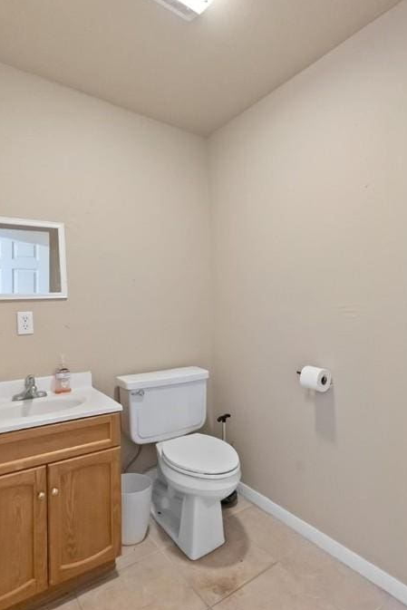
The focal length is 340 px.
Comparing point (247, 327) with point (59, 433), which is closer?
point (59, 433)

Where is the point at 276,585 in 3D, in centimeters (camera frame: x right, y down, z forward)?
(32, 123, 144)

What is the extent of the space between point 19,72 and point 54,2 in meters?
0.51

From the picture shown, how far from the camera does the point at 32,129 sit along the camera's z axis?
5.95 feet

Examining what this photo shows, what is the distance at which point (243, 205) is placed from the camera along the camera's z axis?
7.06 feet

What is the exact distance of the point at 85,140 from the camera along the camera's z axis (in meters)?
1.97

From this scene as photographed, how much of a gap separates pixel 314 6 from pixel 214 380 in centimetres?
206

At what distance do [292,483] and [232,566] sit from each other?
0.51 meters

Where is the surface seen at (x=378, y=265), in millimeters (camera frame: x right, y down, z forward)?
(755, -171, 1442)

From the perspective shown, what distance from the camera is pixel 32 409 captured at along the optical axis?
1.62 meters

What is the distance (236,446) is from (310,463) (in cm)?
60

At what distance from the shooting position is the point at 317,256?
1698mm

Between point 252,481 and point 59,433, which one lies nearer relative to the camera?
point 59,433

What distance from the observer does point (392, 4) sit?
54.2 inches

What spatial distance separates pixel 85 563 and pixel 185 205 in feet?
6.66

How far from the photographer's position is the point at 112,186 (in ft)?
6.74

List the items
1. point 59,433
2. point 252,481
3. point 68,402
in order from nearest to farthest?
point 59,433 → point 68,402 → point 252,481

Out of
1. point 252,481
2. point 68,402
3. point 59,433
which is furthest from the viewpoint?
point 252,481

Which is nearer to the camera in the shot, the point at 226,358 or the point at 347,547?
the point at 347,547

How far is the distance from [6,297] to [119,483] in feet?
3.41

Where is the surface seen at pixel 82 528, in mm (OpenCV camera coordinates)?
(-508, 940, 1414)

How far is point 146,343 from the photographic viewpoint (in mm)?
2156

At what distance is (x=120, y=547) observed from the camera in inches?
59.2
